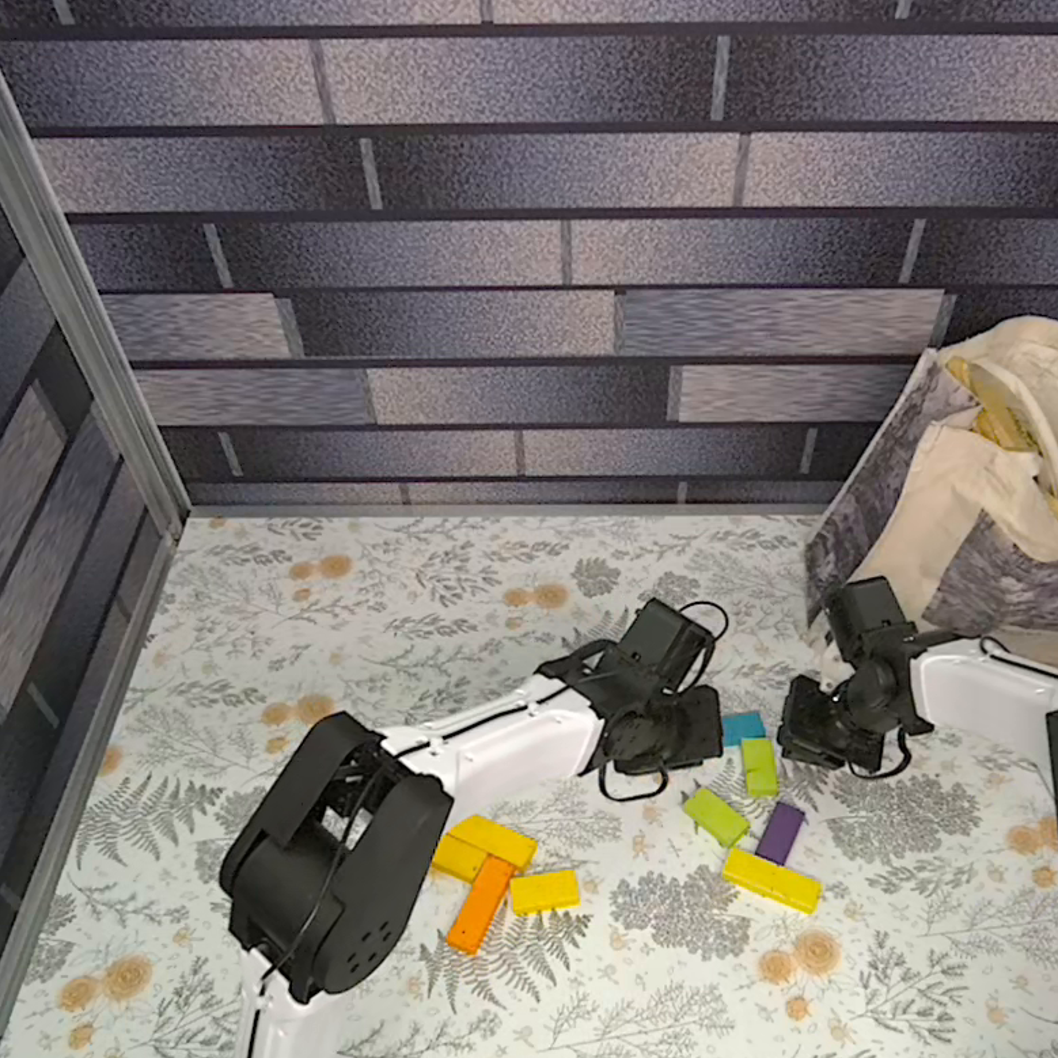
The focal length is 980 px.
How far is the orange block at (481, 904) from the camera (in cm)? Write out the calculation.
Opposite edges: (458, 950), (504, 859)
Real size: about 9.0 cm
Apparent size = sqrt((504 - 458)^2 + (950 - 859)^2) = 102 px
Distance = focal length * real size / apparent size = 980 * 9.0 / 102 = 86.5 cm
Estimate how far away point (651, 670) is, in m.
0.762
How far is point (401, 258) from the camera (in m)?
1.015
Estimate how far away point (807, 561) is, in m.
1.177
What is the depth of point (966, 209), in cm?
97.3
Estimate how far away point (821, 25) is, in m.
0.849
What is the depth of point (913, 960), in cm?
88.6
